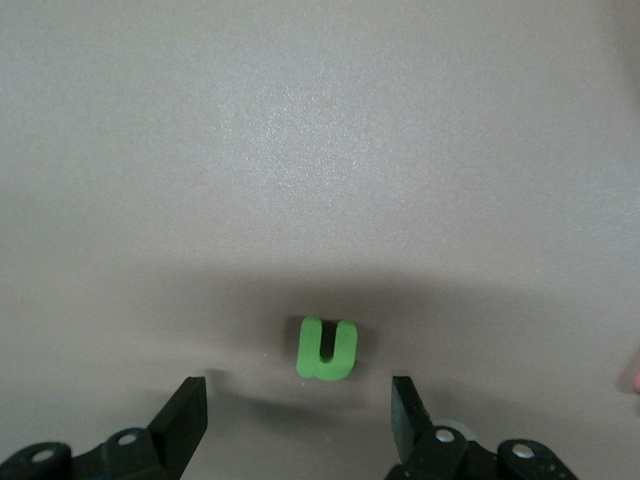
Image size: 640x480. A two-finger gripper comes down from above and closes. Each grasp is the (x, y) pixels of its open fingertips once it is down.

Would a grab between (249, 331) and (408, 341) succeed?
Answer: Yes

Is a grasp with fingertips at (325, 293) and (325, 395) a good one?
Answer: Yes

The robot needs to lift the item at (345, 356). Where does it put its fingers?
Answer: [[274, 342], [382, 348]]

